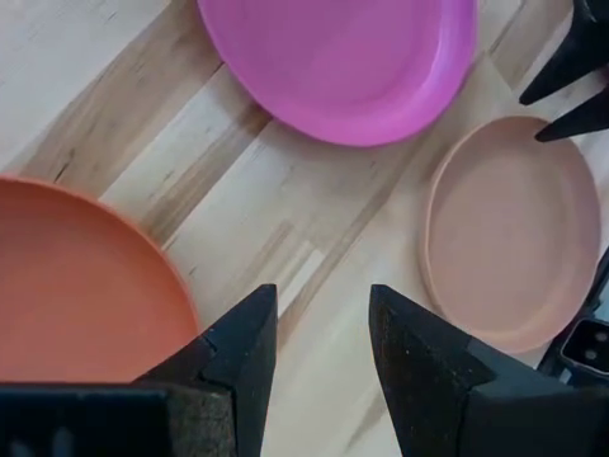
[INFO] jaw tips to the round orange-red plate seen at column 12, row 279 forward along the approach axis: 96 mm
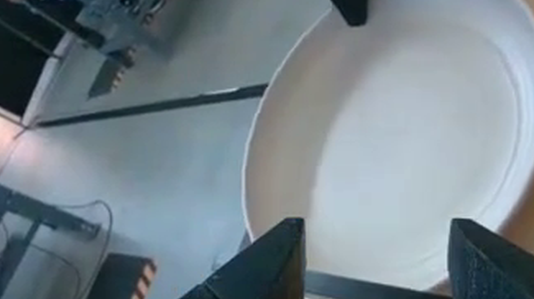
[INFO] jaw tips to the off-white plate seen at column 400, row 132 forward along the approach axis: 204 mm
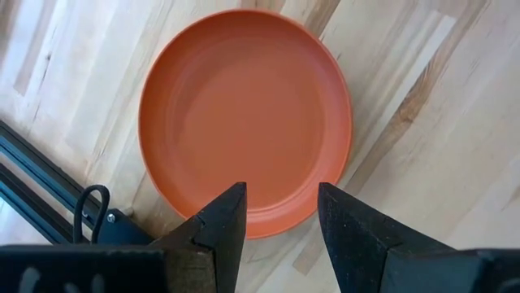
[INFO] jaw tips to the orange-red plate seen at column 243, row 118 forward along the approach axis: 152 mm
